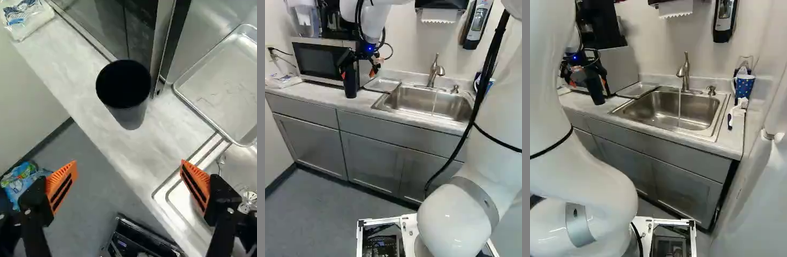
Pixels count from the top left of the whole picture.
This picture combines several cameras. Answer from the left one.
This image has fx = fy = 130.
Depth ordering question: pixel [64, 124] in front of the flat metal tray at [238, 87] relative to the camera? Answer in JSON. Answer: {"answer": false}
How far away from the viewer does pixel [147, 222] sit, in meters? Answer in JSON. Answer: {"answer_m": 1.011}
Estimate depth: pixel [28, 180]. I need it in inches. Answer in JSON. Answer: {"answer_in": 42.5}
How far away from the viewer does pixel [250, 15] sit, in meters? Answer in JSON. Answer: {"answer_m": 0.386}
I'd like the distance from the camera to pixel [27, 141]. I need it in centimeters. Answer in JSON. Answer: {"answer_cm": 109.8}
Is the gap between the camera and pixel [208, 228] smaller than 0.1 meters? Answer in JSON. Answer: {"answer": false}
